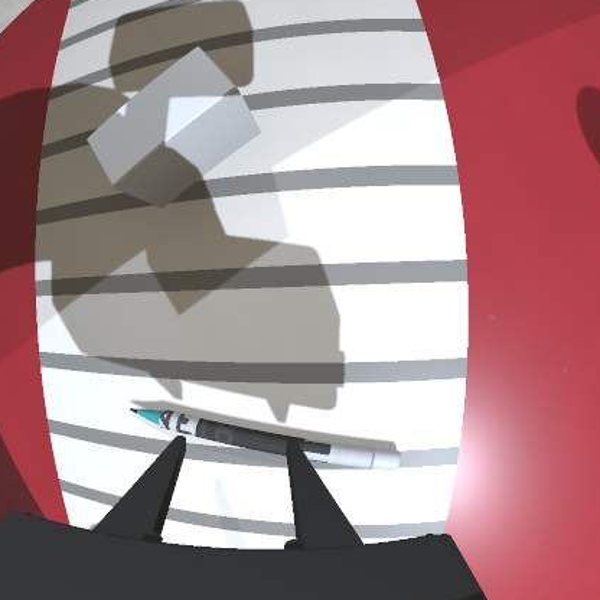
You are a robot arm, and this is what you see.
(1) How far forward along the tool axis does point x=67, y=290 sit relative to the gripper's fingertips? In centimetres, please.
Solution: 5 centimetres
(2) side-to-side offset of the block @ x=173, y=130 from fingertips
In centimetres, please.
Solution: Left 2 centimetres
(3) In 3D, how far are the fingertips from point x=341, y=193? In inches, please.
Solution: 5 inches
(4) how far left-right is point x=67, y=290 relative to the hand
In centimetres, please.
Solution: Left 10 centimetres
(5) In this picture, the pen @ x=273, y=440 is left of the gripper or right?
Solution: Right
